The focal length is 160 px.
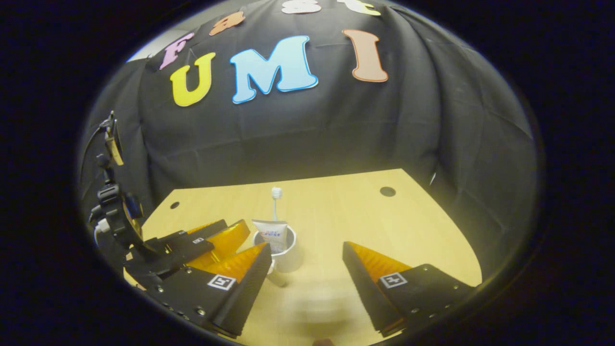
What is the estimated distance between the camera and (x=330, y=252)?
0.935 feet

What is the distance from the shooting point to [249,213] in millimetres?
419

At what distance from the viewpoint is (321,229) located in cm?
34.8

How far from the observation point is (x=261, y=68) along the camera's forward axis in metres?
0.433

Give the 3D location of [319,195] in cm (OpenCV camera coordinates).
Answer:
(3.4, 6.3, 47.2)

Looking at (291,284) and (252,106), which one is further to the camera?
(252,106)

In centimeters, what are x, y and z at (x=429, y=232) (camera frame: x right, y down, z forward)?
(29.6, 15.3, 26.6)

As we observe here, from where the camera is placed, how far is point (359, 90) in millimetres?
459

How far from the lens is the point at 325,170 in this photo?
616 millimetres

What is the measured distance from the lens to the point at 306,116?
0.518 meters

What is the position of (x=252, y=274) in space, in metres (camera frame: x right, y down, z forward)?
(-0.038, 0.075, 0.081)

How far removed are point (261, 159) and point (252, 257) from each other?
0.543 meters

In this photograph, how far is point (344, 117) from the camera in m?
0.515

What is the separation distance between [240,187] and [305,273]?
44.5 cm

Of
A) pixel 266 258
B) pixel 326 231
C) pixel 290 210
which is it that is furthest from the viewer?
pixel 290 210

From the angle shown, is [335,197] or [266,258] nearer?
[266,258]

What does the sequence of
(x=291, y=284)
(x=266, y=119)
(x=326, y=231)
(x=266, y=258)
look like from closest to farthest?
1. (x=266, y=258)
2. (x=291, y=284)
3. (x=326, y=231)
4. (x=266, y=119)

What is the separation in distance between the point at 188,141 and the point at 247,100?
0.390 m

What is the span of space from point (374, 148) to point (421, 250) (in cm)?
45.5

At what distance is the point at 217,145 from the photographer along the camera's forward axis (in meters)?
0.582

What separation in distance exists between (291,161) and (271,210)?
0.831 ft

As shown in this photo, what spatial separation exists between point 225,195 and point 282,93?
1.564 ft

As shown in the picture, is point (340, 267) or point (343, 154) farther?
point (343, 154)
